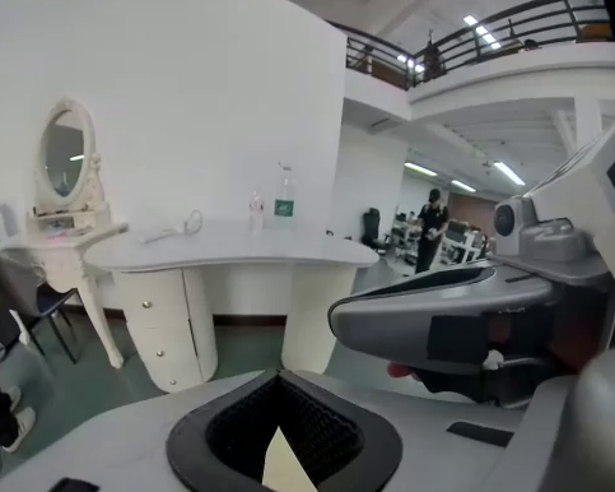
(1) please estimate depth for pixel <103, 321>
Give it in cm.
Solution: Approx. 59 centimetres.
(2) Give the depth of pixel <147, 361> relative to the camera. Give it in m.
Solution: Approx. 0.54 metres.
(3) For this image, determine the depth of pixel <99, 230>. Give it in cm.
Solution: Approx. 69 centimetres.
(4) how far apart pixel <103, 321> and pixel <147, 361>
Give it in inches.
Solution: Approx. 15 inches.
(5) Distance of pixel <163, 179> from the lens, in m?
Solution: Approx. 0.86 metres.
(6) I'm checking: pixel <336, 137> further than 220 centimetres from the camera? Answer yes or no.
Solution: No.
